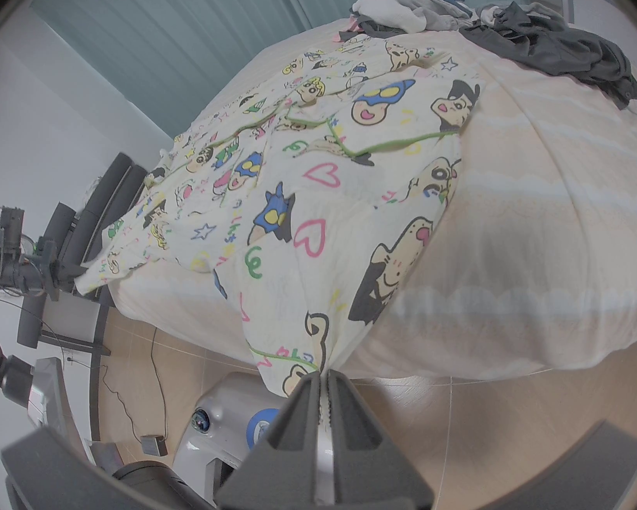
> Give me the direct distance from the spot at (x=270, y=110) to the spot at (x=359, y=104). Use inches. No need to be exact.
Looks like 6 inches.
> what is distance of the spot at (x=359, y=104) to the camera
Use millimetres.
That's 141 millimetres.
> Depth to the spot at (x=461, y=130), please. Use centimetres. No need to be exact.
12 centimetres or so.
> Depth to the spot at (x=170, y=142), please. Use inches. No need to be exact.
64 inches, roughly.
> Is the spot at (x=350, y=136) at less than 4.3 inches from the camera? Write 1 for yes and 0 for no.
0
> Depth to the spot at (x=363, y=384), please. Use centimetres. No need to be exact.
Roughly 44 centimetres.
